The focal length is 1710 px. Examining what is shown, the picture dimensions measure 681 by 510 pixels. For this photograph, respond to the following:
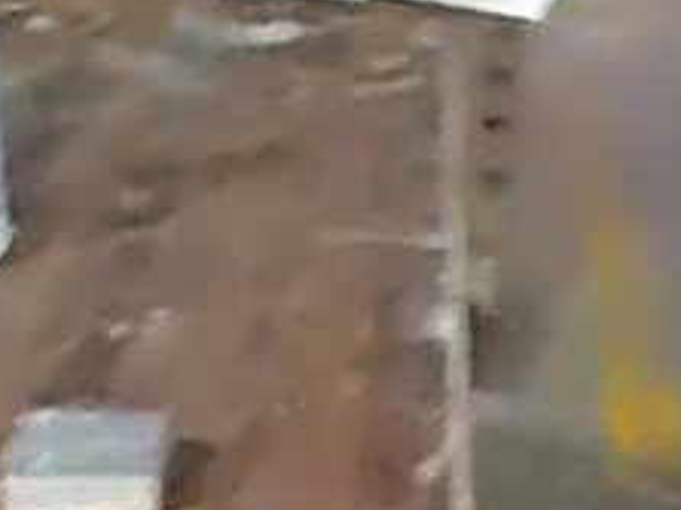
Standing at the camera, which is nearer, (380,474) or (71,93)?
(380,474)

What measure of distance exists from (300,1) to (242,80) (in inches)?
63.98

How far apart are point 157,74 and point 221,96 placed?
56mm

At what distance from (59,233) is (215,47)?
24.4 centimetres

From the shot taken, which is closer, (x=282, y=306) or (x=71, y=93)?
(x=282, y=306)

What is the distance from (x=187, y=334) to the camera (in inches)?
33.12

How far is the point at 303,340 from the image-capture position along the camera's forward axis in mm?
906

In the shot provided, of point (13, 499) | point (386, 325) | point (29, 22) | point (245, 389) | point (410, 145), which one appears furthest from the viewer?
point (29, 22)

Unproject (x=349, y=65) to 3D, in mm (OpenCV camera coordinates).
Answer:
(6, -130, 1170)

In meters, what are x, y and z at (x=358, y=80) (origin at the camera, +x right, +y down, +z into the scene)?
(0.012, -0.118, 1.151)

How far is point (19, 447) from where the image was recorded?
2.550 feet

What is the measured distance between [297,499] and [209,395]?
0.077 metres

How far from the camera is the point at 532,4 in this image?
2.471 m

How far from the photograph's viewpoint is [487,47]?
2531 mm

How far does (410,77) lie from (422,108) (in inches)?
1.39

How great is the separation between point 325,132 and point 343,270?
0.681 ft

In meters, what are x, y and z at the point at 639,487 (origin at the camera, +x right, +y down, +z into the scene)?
(0.365, 0.283, 2.073)

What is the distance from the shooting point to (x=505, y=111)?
2435 millimetres

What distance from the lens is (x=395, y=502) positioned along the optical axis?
2.558 feet

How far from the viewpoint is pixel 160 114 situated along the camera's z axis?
1.157 metres

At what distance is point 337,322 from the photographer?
36.20 inches

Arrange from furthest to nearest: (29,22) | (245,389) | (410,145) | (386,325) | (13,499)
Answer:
1. (29,22)
2. (410,145)
3. (386,325)
4. (245,389)
5. (13,499)

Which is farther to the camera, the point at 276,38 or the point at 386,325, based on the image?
the point at 276,38
